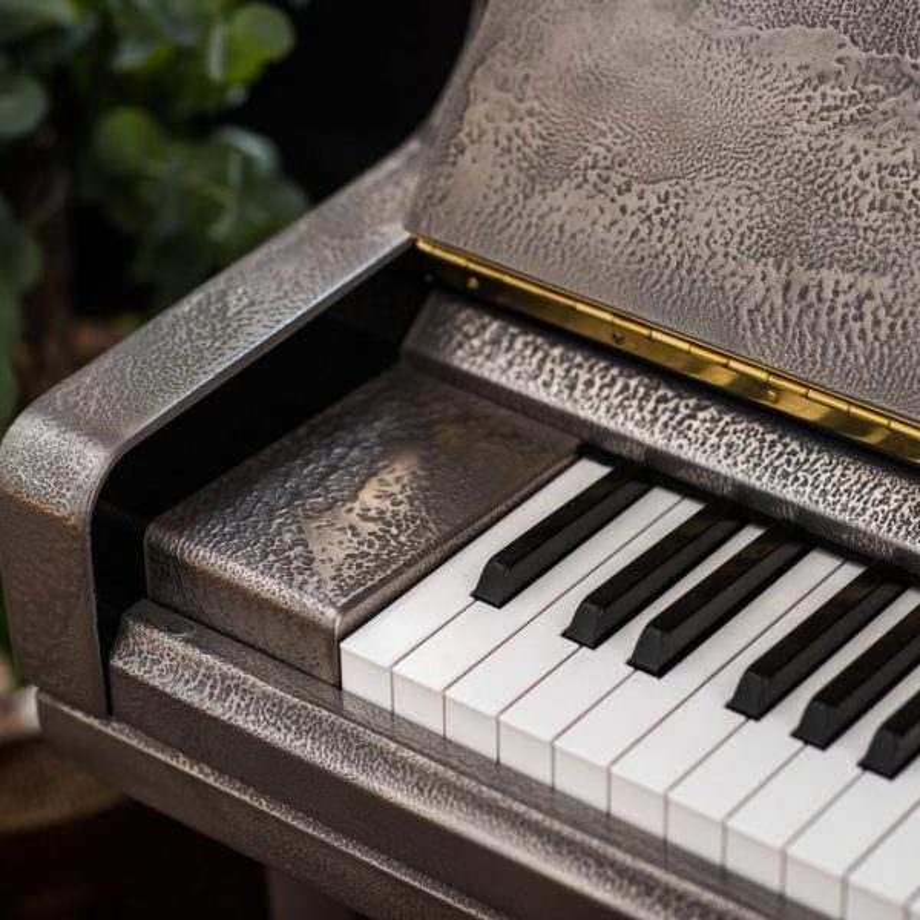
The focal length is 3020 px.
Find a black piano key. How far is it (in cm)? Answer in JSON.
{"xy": [652, 574], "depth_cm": 104.8}
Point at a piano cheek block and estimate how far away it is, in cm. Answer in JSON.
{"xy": [344, 514], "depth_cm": 108.2}
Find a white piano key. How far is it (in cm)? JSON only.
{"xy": [670, 690], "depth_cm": 100.9}
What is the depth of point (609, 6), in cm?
110.4
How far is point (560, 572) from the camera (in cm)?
106.2
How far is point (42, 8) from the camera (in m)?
1.318
